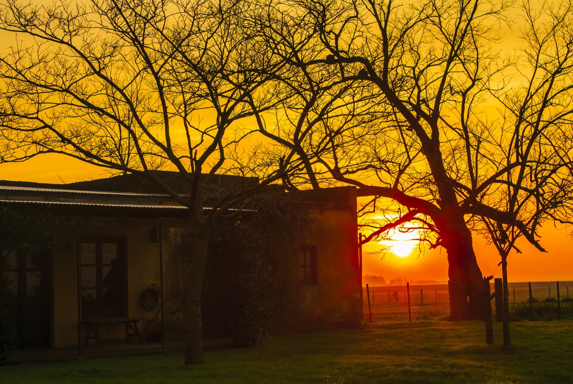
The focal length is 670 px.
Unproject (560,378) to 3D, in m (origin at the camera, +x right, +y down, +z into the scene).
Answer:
(3.99, 2.72, 9.76)

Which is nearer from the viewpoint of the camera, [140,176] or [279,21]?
[279,21]

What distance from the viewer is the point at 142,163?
1134cm

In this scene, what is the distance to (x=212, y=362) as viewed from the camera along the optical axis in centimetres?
1177

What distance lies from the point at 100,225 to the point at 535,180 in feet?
28.3

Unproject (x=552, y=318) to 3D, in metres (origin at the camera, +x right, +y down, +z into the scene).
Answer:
(8.55, 4.09, 21.59)

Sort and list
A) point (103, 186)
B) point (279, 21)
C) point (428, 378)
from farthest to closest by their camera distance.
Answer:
point (103, 186) > point (279, 21) > point (428, 378)

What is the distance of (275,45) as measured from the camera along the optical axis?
11.4 metres

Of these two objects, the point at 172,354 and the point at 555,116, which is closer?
the point at 172,354

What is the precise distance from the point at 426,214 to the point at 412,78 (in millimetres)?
7272

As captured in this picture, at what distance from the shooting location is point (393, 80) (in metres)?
12.1

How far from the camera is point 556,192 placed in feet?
45.0

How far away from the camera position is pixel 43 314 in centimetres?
1368

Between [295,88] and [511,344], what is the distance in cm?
681

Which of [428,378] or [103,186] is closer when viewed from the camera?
[428,378]

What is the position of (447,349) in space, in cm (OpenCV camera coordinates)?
(317, 311, 1323)

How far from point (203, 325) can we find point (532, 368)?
306 inches

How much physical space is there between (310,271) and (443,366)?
25.5 ft

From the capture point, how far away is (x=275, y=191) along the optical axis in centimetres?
1538

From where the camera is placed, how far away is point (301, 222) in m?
17.9

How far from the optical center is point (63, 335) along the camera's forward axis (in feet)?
45.0

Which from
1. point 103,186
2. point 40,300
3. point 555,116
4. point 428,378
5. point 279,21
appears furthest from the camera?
point 103,186

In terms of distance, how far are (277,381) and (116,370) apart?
290cm
